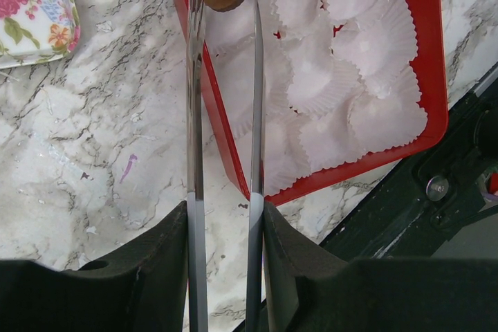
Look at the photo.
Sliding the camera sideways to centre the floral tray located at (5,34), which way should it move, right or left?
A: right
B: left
B

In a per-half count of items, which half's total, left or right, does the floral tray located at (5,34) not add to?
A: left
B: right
B

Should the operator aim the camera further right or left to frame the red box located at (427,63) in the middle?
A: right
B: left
A

